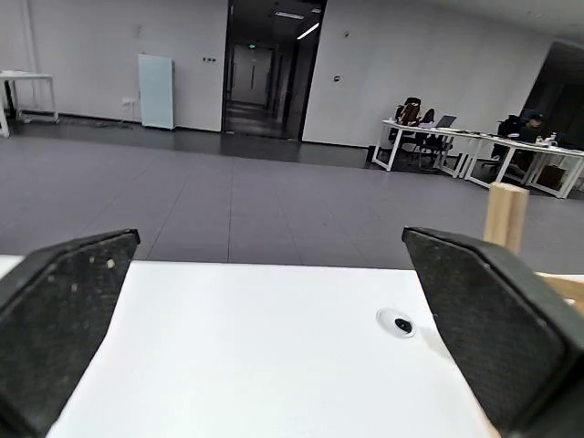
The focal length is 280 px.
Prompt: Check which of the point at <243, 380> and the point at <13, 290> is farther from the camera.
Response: Farther: the point at <243, 380>

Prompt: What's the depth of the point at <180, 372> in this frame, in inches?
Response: 12.4 inches, roughly.

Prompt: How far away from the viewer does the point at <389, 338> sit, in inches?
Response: Estimated at 16.2 inches.

